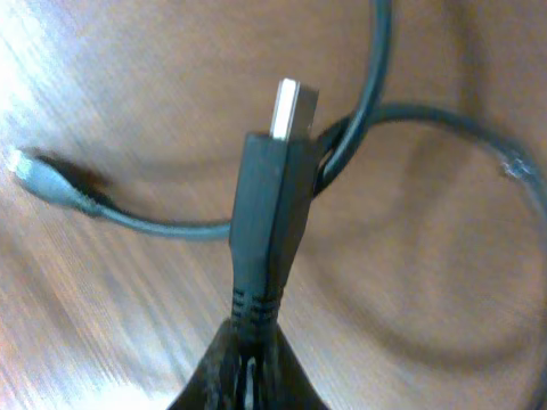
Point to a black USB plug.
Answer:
[276,195]

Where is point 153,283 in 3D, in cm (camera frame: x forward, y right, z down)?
(14.8, -4.9, 3.2)

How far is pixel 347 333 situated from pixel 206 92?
0.106m

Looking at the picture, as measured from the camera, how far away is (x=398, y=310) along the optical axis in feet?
0.465

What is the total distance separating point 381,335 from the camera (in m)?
0.143

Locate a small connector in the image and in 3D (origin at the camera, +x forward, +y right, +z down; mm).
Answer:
[39,172], at (144, -95, -13)

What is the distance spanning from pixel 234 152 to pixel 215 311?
64 mm

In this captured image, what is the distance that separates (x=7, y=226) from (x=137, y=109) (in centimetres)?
7.6

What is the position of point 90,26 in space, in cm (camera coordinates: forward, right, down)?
(13.8, -7.1, -6.9)

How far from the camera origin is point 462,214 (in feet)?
0.446

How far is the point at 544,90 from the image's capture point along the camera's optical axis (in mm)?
129

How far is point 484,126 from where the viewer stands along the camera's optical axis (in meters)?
0.132

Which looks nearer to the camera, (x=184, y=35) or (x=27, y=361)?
(x=184, y=35)

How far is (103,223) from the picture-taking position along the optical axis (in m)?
0.147

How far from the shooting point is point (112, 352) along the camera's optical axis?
0.153 meters

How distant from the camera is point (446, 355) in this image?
14.2 centimetres

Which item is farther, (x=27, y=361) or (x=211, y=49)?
(x=27, y=361)

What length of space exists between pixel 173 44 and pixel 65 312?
0.390 feet
